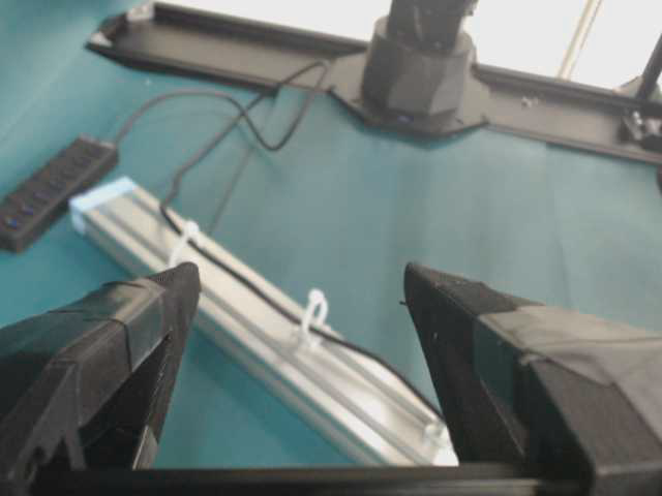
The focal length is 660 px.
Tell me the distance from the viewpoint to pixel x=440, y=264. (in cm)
61.8
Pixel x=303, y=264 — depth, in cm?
59.4
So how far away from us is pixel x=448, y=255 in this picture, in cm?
62.9
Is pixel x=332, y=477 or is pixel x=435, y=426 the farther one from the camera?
pixel x=435, y=426
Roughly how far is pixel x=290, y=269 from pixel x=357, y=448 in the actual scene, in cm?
19.3
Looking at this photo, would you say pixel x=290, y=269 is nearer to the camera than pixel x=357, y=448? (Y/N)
N
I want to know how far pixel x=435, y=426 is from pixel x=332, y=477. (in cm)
38.7
